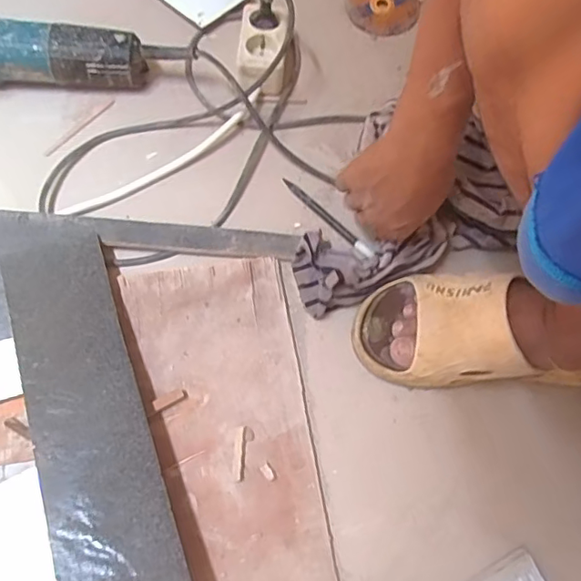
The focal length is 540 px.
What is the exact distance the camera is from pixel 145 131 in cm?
64.1

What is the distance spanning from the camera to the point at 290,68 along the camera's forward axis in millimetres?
689

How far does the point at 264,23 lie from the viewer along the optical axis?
0.690m

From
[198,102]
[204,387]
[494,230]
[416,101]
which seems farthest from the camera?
[198,102]

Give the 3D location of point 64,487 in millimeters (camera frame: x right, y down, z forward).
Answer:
(-184, 160, 415)

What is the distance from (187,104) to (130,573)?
51.2 cm

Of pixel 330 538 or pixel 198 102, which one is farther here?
pixel 198 102

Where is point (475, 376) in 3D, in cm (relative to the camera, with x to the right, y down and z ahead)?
(16.9, 8.1, 50.4)

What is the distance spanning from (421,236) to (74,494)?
15.70 inches

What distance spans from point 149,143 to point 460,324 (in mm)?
402

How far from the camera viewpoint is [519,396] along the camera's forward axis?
54.7 cm

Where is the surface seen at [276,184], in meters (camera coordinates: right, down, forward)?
(-0.018, -0.118, 0.623)

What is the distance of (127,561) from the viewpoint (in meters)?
0.394

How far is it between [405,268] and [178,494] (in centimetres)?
30.9

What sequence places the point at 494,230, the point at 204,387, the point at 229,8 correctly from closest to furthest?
the point at 204,387, the point at 494,230, the point at 229,8

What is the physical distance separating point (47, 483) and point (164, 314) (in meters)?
0.188

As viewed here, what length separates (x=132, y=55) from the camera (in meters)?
0.634

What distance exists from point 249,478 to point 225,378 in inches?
3.74

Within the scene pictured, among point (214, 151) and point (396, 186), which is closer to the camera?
point (396, 186)

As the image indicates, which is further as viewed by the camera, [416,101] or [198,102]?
[198,102]

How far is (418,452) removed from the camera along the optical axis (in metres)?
0.503

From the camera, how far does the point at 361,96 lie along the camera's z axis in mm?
688

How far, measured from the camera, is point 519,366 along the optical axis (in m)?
0.491
